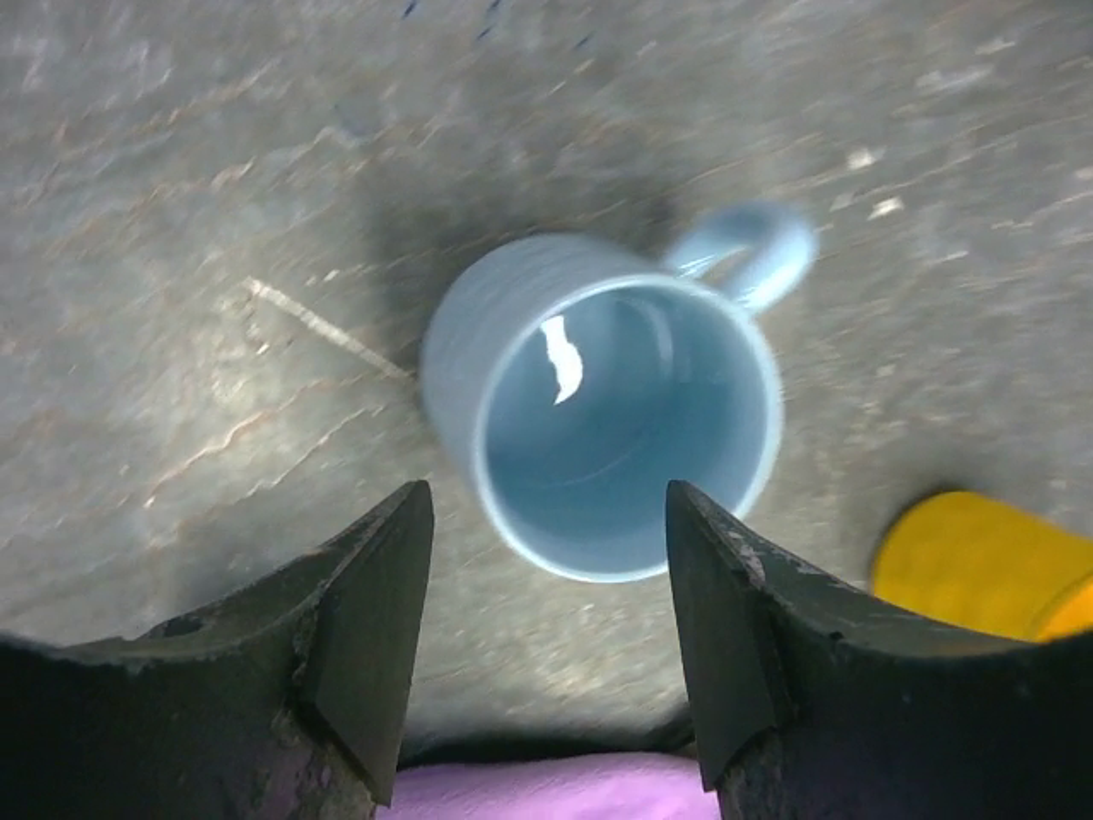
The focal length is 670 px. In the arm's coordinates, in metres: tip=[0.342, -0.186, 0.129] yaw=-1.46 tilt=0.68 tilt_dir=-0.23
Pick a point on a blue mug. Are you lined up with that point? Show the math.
Blue mug: pixel (593, 376)
Where the gripper would land, going straight down: (469, 390)
Offset right in the picture ≈ 0.049 m
Offset up in the picture ≈ 0.004 m
Picture right, in the arm's axes = (cos(yaw), sin(yaw)) = (cos(-1.46), sin(-1.46)) = (0.111, -0.994)
Picture up, in the arm's axes = (-sin(yaw), cos(yaw)) = (0.994, 0.111)
Move = offset right * picture right + offset up * picture up = 0.049 * (0.111, -0.994) + 0.004 * (0.994, 0.111) = (0.009, -0.048) m
Target = tip + move = (0.342, -0.186) + (0.009, -0.048) = (0.351, -0.234) m
Length of the move = sqrt(0.009^2 + (-0.048)^2) = 0.049 m
Lined up (within 0.02 m)? 0.049 >= 0.02, so no
